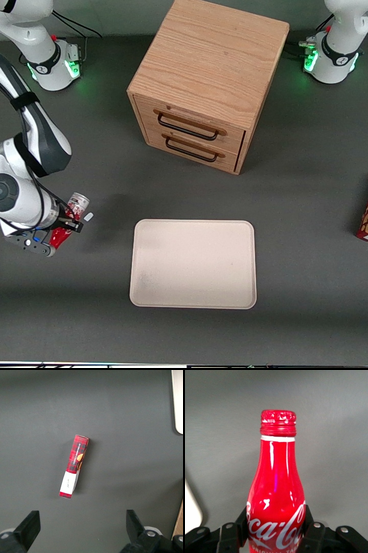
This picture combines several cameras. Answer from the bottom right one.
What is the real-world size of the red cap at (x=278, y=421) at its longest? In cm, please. I'd guess 2.6 cm.
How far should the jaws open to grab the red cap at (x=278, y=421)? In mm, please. I'd estimate 18 mm.
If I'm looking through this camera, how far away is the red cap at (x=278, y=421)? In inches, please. Around 4.0 in.
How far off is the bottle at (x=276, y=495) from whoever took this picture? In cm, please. Close to 10.5 cm.
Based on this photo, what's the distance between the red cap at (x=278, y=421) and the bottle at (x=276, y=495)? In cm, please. I'd say 5.3 cm.
